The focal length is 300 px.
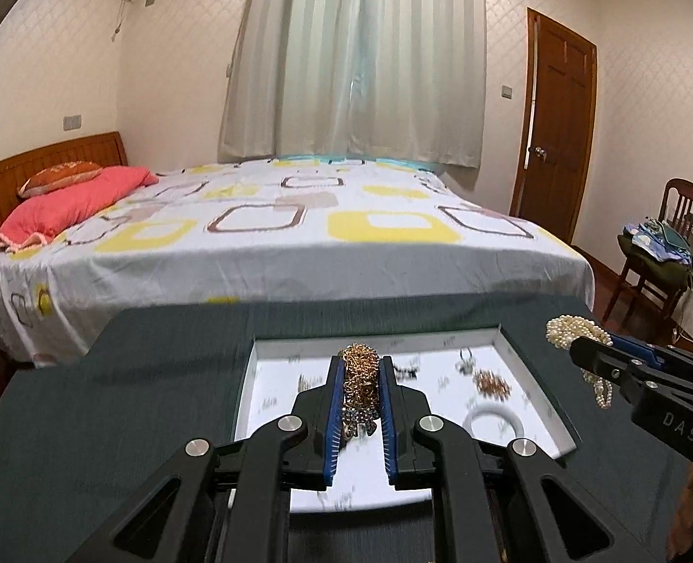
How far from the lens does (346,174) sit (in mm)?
1250

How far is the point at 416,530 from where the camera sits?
0.177 m

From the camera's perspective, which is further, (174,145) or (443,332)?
(174,145)

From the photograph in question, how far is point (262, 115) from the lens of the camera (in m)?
1.565

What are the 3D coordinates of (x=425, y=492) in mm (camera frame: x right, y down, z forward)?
(58, 161, 182)

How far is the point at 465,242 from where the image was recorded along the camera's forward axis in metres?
0.535

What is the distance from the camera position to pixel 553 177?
6.110 ft

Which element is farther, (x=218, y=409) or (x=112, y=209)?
(x=112, y=209)

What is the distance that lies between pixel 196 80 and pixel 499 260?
1.999m

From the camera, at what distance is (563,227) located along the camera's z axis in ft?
6.901

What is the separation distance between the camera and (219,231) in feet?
1.937

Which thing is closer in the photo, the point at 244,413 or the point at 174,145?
the point at 244,413

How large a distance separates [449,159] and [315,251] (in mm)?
1610

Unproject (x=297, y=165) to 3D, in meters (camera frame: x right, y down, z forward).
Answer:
(-0.267, -0.625, 1.520)

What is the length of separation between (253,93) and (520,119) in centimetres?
182.5

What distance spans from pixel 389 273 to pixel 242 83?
5.386 ft

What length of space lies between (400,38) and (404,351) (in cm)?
185.5

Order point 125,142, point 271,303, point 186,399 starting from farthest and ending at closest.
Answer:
point 125,142
point 271,303
point 186,399

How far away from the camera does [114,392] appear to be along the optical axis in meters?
0.277

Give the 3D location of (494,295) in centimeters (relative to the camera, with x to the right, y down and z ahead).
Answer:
(28.3, 2.6, 52.8)

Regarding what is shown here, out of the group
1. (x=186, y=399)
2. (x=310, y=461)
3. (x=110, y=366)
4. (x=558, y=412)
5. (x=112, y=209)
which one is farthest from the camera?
(x=112, y=209)

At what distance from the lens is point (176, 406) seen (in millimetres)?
280

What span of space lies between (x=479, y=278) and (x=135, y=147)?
87.47 inches
